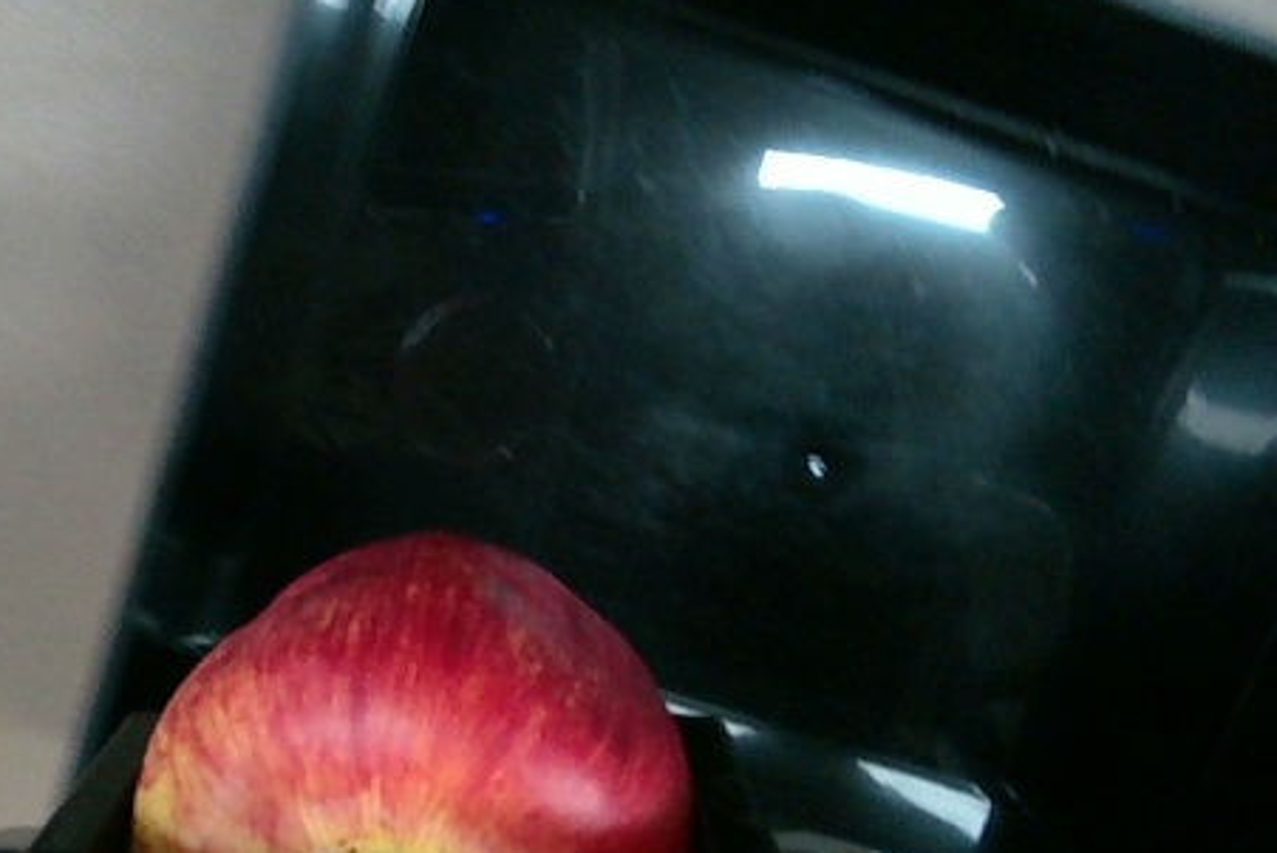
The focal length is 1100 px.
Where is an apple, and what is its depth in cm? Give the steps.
Pixel: (417, 797)
Endpoints: (137, 792), (692, 792)
Span in the image = 692 - 137 = 555 px
Actual span ≈ 6.4 cm
Depth = focal length × actual span / span in the image = 1100 × 6.4 / 555 = 12.7 cm
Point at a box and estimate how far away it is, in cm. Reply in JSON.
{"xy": [768, 344], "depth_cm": 30.9}
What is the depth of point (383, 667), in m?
0.123
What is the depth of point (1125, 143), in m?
0.286
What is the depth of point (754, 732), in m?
0.330
